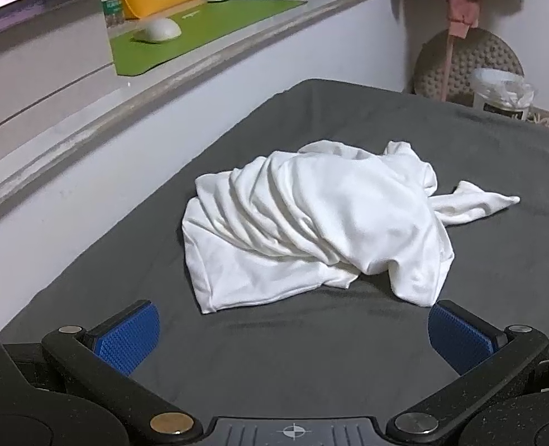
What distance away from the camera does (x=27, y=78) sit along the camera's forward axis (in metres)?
0.418

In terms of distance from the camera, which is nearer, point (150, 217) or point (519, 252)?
point (519, 252)

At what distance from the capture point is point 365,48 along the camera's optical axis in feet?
3.932

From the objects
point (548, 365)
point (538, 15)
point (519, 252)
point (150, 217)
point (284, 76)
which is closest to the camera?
point (548, 365)

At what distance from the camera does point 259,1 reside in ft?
2.983

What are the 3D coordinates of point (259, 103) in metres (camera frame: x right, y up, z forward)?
(-0.029, 0.230, 0.795)

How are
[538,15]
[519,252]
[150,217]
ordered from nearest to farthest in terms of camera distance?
[519,252]
[150,217]
[538,15]

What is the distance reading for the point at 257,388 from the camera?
1.235 feet

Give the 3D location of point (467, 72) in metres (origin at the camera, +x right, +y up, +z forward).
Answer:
(0.786, 0.608, 1.521)

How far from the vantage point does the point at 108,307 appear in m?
0.457

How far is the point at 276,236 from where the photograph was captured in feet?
1.585

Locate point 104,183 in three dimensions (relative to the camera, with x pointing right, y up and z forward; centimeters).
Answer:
(-22.9, 5.1, 53.6)

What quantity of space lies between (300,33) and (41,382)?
0.884 meters

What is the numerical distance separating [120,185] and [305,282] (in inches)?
11.60

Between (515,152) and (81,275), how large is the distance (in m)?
0.677

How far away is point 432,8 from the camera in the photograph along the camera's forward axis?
4.755ft

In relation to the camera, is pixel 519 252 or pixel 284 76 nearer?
pixel 519 252

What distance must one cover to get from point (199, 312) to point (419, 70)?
5.303 feet

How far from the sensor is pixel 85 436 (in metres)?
0.056

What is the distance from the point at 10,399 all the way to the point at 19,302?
1.601ft

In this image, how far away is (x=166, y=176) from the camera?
0.637 meters

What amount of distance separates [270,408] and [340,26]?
37.37 inches

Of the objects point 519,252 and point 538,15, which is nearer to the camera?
point 519,252
